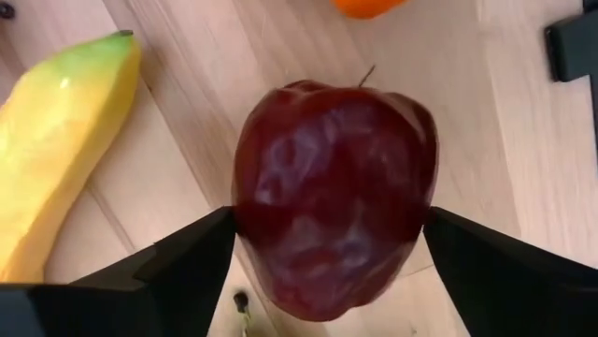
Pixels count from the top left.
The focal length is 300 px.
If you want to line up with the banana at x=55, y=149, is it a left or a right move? left
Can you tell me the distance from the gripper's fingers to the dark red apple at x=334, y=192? 0.031 meters
